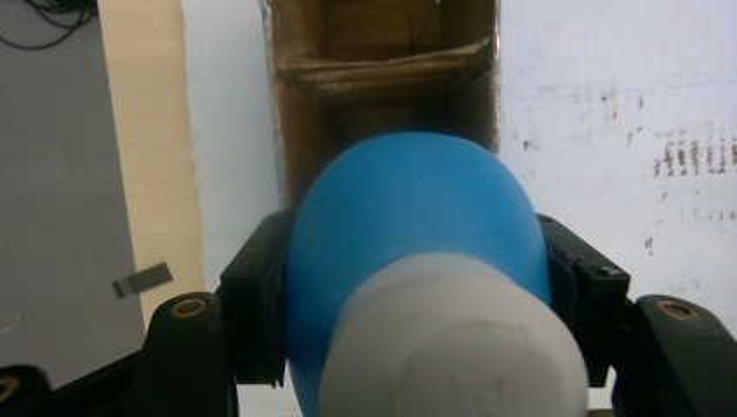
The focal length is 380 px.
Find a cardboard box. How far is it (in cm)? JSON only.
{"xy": [383, 65], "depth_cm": 18.8}
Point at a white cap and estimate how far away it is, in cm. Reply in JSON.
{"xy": [451, 346], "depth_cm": 5.1}
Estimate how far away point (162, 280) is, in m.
0.388
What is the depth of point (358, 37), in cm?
32.5
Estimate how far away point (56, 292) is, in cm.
110.3
